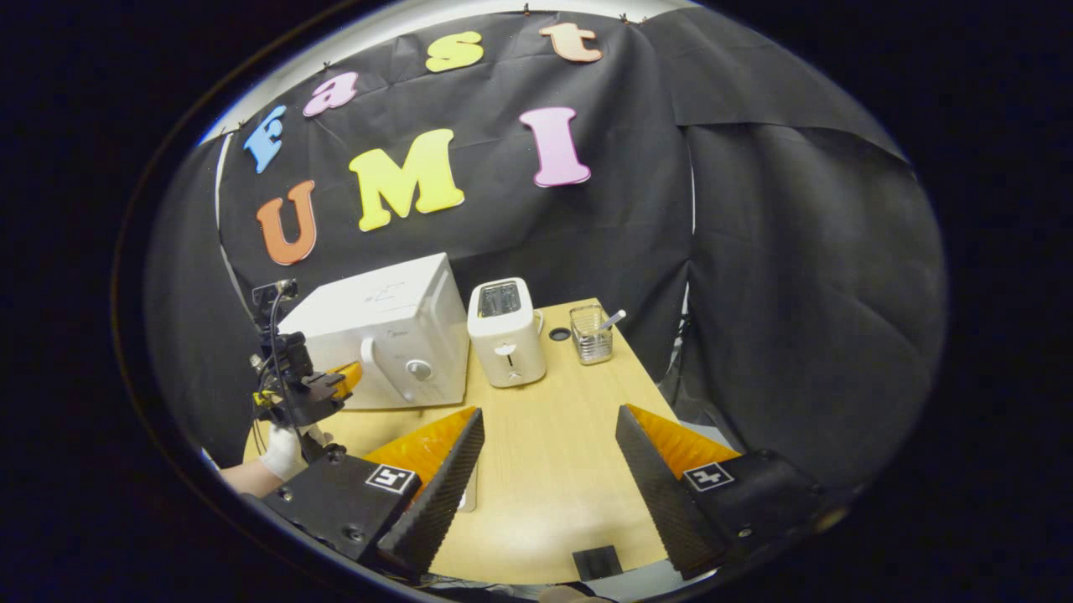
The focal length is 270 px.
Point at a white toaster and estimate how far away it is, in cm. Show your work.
Position in the image: (505, 327)
Opposite edges: (471, 340), (541, 326)
Span in pixels = √((541 − 471)² + (340 − 326)²) = 71 px
Actual span ≈ 12.8 cm
Depth = focal length × actual span / span in pixels = 270 × 12.8 / 71 = 48.7 cm
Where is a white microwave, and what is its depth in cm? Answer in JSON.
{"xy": [381, 319], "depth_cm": 35.7}
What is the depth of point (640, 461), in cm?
9.4
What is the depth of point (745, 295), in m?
0.609
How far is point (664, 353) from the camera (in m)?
1.085
